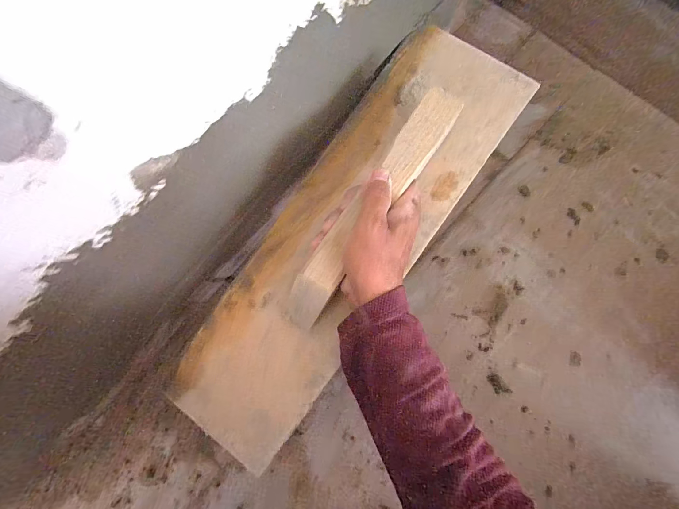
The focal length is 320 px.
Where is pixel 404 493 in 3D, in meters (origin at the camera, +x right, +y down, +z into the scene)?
(0.057, 0.209, 0.282)

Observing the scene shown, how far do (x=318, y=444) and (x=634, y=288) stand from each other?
43.9 centimetres

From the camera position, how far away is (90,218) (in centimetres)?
21.0

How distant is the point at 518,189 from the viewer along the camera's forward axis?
417 mm

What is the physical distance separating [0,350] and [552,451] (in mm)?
546

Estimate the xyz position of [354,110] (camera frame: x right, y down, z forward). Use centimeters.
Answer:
(1.6, -16.0, 35.6)

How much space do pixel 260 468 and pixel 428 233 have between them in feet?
0.971

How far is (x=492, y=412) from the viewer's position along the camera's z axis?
40.0 centimetres

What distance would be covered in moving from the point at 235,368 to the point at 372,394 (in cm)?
14.8

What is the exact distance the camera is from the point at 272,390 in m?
0.335

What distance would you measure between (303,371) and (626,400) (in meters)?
0.382

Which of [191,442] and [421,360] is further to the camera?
[191,442]

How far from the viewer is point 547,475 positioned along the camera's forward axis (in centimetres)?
37.6

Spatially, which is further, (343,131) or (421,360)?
(343,131)

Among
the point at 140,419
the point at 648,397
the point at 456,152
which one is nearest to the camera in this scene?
the point at 456,152

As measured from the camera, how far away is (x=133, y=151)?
200 millimetres

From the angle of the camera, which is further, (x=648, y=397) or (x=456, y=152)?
(x=648, y=397)

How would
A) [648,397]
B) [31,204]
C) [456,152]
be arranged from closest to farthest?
[31,204] < [456,152] < [648,397]

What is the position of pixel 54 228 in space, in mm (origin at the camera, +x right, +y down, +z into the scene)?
(-174, -16, 196)

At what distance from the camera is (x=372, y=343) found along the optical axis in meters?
0.276

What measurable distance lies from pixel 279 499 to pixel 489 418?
0.947 ft

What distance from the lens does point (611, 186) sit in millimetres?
401

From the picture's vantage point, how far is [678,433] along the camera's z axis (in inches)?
14.49
